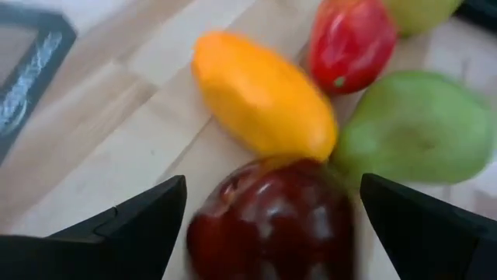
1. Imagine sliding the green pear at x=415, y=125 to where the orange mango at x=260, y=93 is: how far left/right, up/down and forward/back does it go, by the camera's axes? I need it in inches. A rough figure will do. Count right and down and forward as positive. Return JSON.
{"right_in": -3, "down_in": -1, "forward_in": 0}
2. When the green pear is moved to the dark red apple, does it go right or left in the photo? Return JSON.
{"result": "left"}
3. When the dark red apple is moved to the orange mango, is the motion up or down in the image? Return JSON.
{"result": "up"}
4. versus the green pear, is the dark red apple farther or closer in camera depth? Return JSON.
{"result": "closer"}
